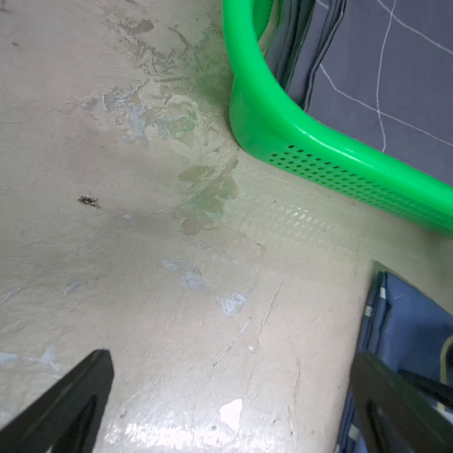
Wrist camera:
- remaining TCP advance to the green basket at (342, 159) (centimeters): 6.3
- gripper line to the green basket, vertical (wrist cam) (centimeters; count down as positive): -5.7
- the green basket lateral displacement relative to the gripper (centimeters; use signs: + is right): 5.3
